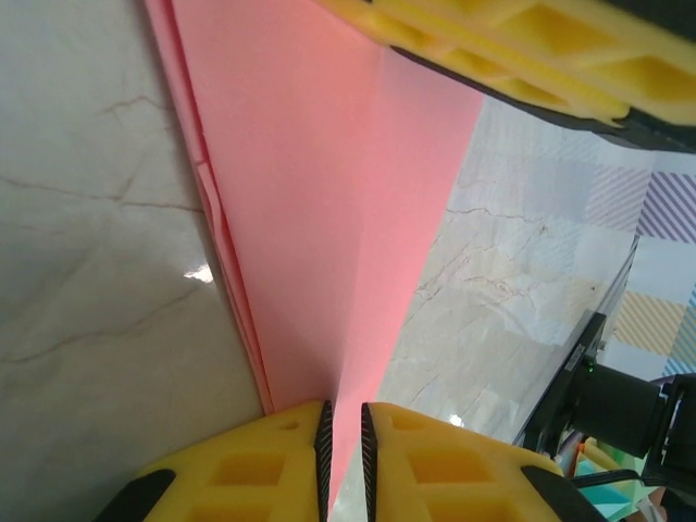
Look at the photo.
In the actual world, the spot at [492, 296] is how far from the spot at [424, 284], in cm?
Answer:
6.0
Which is further off, the spot at [492, 296] or the spot at [545, 248]?
Answer:
spot at [545, 248]
Would you say the spot at [424, 284] is behind the spot at [638, 349], depth-wise, from the camera's view? (Y/N)
Answer:
N
Distance of the spot at [432, 340] from the lens, in cm?
Answer:
13.6
